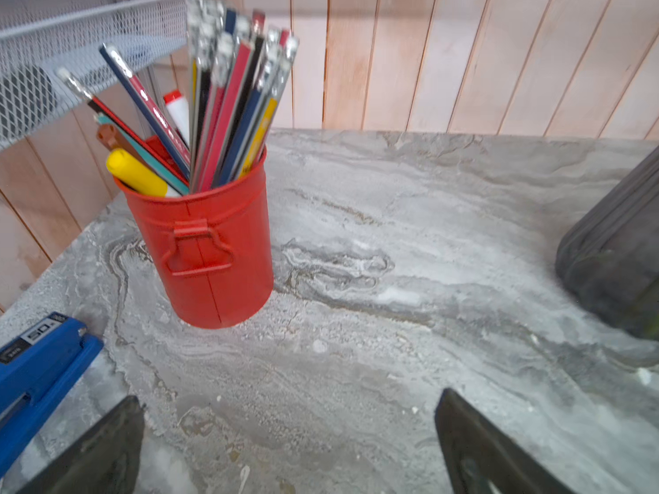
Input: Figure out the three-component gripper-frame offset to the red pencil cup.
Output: 46 mm left, 15 mm up and 87 mm forward, relative to the hand.
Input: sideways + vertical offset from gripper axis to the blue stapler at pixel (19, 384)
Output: The alignment correction needed for the blue stapler at pixel (19, 384) in the gripper's frame is 162 mm left and 67 mm down.
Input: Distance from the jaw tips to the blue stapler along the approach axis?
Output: I'd say 58 mm.
